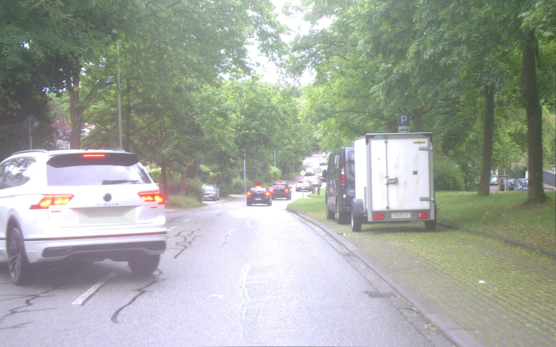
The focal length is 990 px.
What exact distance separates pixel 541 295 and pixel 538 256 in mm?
4108

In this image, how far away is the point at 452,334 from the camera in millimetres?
8634

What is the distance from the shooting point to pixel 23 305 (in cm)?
1053

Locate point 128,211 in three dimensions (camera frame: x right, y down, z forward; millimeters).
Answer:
(-1730, 485, 11593)

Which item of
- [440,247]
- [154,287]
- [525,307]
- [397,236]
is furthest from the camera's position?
[397,236]

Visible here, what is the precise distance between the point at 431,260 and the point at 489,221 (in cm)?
651

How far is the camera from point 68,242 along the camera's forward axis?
37.0 feet

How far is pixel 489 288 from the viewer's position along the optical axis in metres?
11.2

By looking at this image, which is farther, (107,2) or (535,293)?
(107,2)

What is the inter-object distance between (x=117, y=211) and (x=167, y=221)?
647 millimetres

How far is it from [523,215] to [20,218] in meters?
12.0

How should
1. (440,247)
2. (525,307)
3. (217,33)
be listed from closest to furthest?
1. (525,307)
2. (440,247)
3. (217,33)

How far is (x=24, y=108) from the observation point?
34.7 meters

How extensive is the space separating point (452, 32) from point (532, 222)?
713 centimetres

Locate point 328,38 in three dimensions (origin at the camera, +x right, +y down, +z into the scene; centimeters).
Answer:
(231, -579, 4403)

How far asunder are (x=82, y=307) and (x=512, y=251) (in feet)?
25.6

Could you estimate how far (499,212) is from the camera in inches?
857

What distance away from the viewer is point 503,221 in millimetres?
20319

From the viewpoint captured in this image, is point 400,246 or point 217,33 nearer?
point 400,246

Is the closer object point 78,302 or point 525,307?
point 525,307

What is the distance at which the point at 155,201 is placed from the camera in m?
11.8

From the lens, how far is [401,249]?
1630 cm

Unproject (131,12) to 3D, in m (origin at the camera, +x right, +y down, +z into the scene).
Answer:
(-4.24, -4.61, 29.17)
